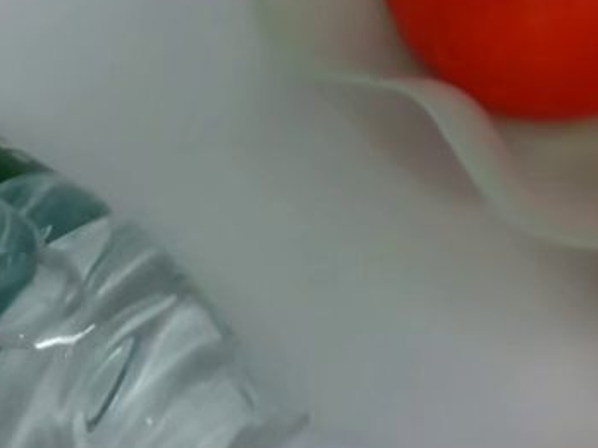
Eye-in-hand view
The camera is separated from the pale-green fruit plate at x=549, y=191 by 0.26 m.
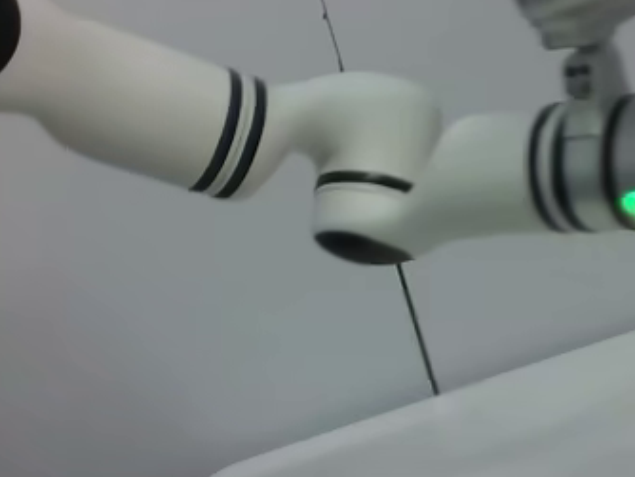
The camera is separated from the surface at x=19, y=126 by 0.86 m.
